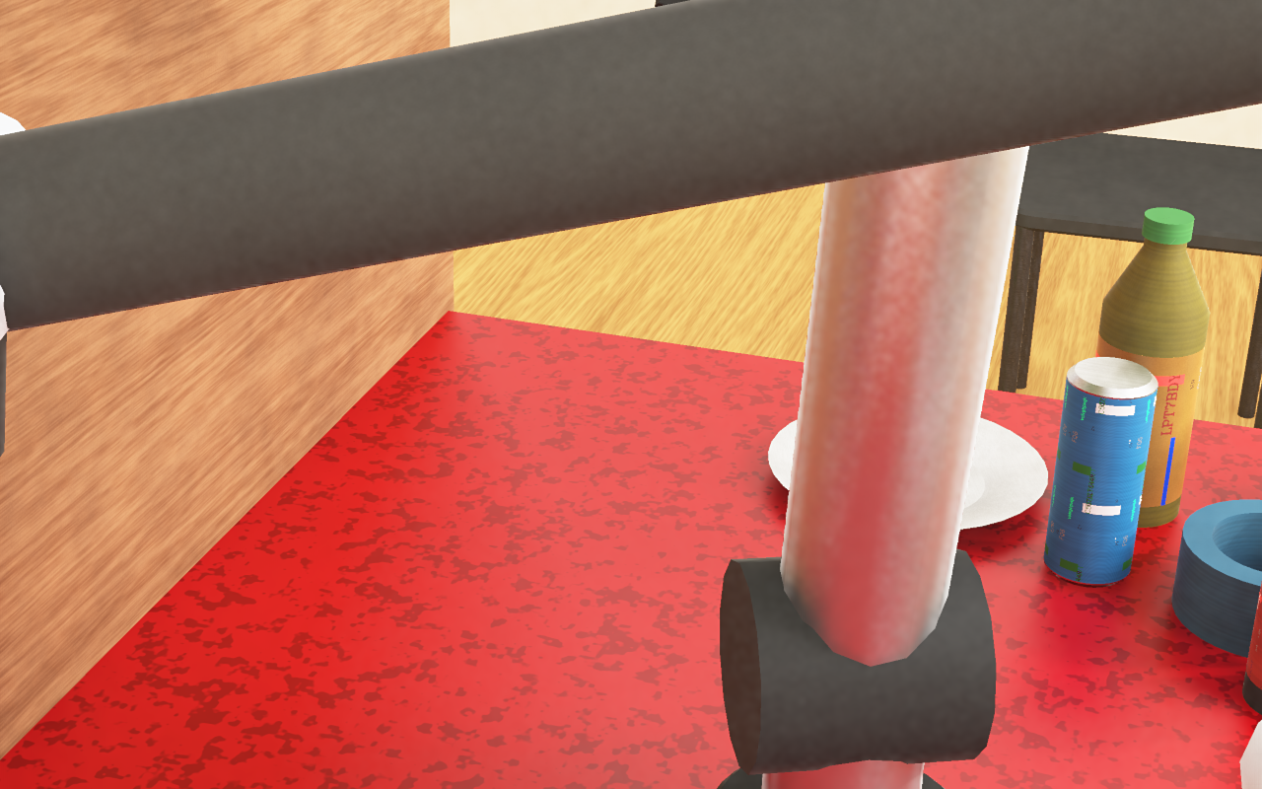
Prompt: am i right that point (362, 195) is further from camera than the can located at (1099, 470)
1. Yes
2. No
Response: 2. No

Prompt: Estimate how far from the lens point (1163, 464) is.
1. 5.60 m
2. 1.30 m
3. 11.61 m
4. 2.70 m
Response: 2. 1.30 m

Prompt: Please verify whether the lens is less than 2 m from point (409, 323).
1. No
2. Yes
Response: 2. Yes

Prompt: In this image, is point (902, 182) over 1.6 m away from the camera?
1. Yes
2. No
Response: 2. No

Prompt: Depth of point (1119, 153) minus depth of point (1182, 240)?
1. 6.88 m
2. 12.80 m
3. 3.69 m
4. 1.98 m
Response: 4. 1.98 m

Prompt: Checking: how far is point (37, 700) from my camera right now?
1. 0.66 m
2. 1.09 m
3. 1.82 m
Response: 2. 1.09 m

